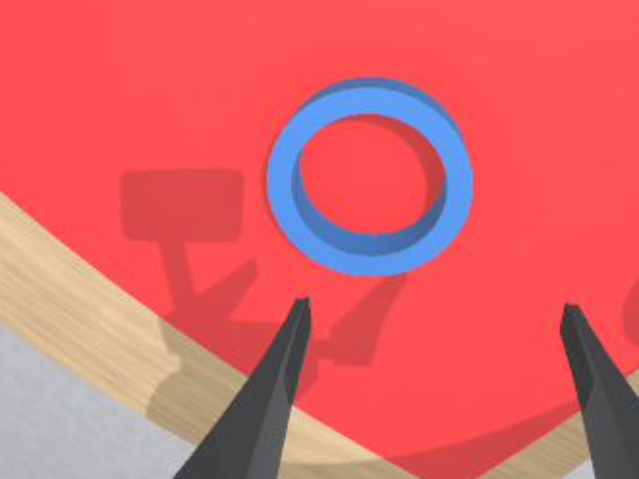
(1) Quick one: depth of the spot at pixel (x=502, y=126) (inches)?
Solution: About 10.5 inches.
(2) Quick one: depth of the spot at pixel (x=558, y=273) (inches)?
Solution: About 12.0 inches.
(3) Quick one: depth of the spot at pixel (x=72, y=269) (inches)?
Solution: About 13.9 inches.
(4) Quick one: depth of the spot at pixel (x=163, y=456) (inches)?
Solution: About 74.9 inches.
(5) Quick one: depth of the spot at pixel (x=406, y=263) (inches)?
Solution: About 11.3 inches.
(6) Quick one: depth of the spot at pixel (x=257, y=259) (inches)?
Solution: About 12.9 inches.
